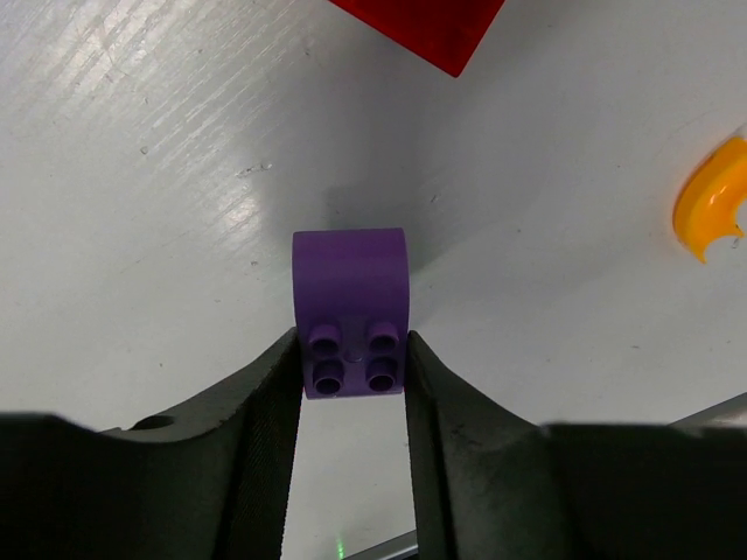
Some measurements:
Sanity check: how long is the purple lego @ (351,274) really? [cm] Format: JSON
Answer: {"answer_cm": 5.0}
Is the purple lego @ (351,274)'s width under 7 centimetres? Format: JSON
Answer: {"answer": true}
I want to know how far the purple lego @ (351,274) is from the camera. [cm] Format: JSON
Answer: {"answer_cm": 12.2}
